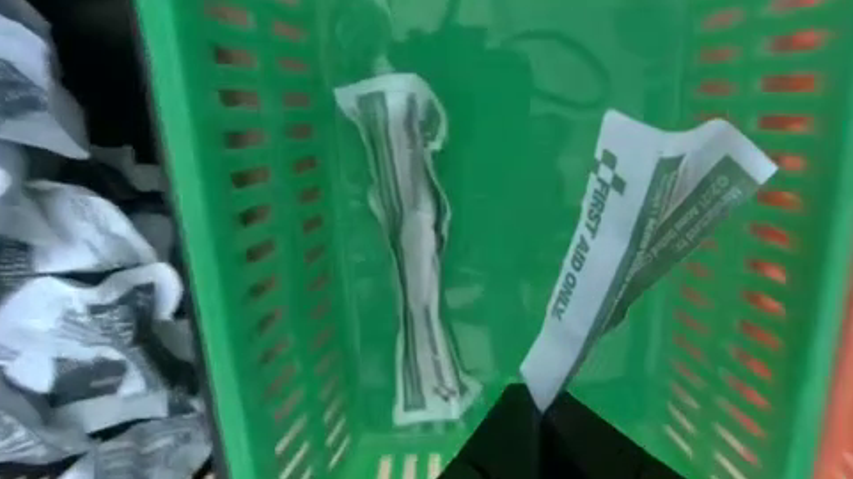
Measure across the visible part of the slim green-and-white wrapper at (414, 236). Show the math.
Actual size ≈ 9.2 cm
Edge pixels: (385, 75), (447, 419)
Size in the image = sqrt((447 - 385)^2 + (419 - 75)^2) = 350 px
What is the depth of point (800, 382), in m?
0.11
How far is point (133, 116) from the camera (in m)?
0.13
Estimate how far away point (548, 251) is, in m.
0.15
